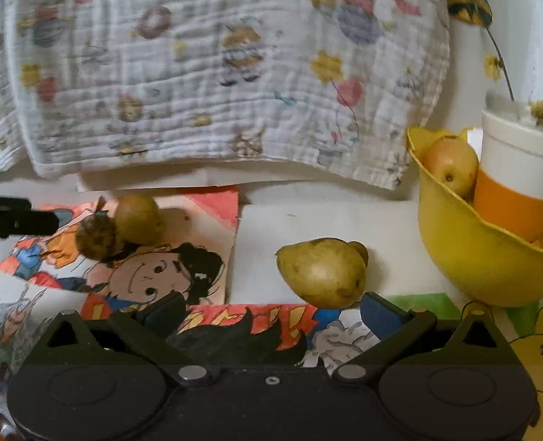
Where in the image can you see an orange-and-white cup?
[516,175]

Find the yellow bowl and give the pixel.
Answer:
[461,265]

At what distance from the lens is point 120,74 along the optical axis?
8.18 inches

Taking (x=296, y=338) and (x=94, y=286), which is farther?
(x=94, y=286)

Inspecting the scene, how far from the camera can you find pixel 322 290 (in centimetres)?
17.4

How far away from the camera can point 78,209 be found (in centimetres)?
33.2

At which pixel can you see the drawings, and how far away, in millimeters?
[153,269], 248 millimeters

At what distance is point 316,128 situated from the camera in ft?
0.784

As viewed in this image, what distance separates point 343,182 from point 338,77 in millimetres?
127

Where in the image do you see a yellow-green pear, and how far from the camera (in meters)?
(322,271), 0.176 meters

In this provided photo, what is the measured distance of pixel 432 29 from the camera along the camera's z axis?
0.529 feet

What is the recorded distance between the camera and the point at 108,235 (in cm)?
25.2

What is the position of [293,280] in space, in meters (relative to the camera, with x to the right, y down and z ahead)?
(0.016, 0.042, 0.189)

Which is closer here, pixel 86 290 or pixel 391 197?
pixel 86 290

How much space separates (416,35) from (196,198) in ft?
0.959

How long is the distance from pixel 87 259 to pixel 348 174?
0.307m

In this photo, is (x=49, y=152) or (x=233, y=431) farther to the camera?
(x=49, y=152)

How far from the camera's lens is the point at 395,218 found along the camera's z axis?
0.283 metres

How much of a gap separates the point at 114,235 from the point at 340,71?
0.907ft

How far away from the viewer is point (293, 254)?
197mm

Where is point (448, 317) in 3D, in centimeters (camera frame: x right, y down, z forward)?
(14.6, 7.9, 17.7)
